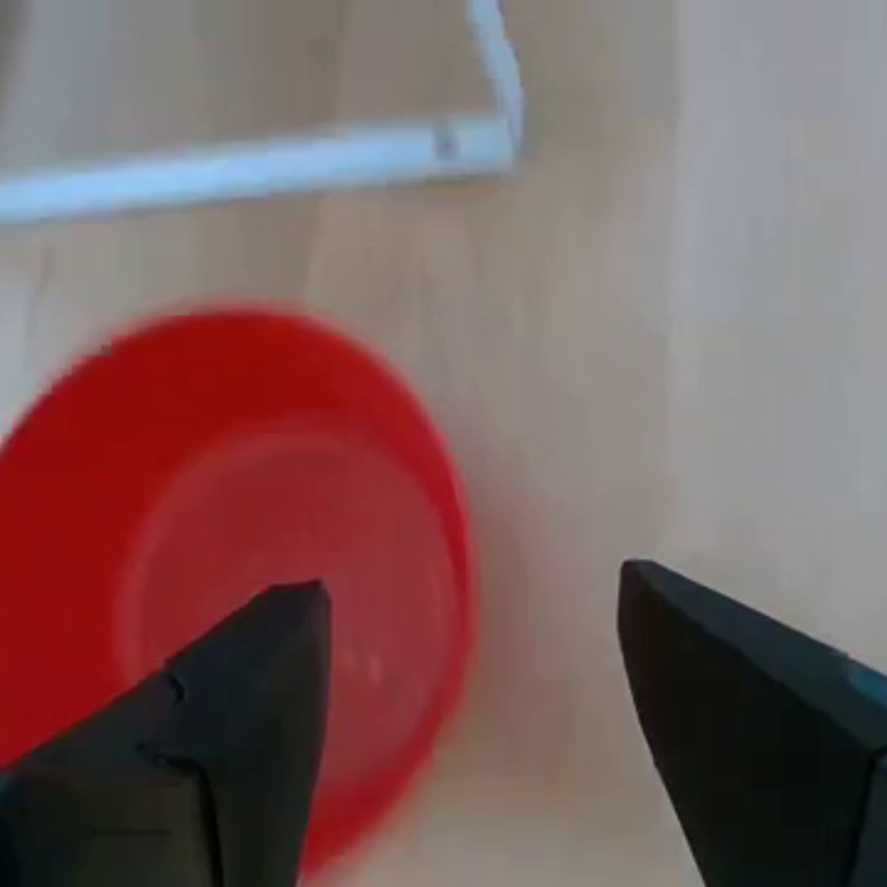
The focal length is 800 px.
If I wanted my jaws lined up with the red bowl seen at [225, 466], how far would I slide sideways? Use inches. The left/right displacement of the red bowl seen at [225, 466] relative to the tool tip is 2.1 inches left.
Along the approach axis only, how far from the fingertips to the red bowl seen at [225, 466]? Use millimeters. Only counting the approach direction, the red bowl seen at [225, 466] is forward of the fingertip plane by 89 millimeters.
